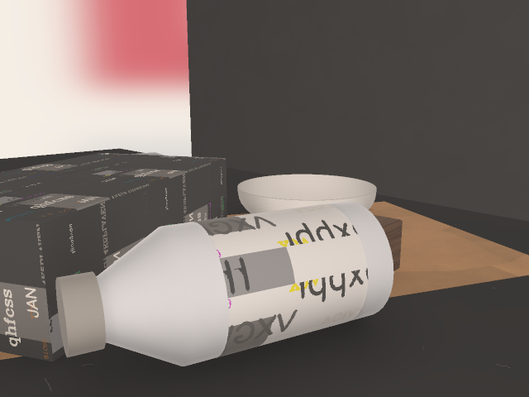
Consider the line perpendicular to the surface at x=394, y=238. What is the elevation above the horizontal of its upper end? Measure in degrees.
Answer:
0
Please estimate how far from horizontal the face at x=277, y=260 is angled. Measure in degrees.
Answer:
56
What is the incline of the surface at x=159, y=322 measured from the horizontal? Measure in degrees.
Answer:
89
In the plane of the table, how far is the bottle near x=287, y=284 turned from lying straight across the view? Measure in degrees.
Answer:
29
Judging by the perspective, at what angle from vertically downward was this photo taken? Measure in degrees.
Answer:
78
